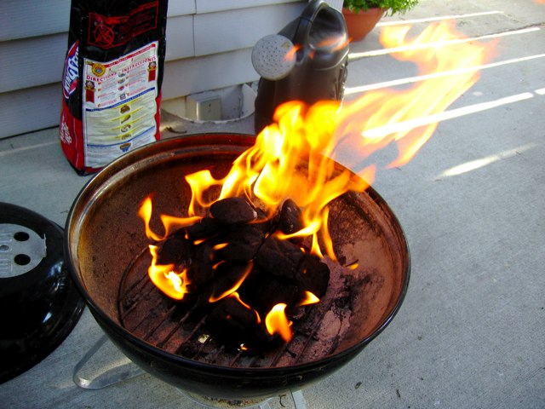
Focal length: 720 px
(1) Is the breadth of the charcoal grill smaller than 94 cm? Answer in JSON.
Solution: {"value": true}
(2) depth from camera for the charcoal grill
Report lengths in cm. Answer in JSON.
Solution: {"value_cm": 83.2}
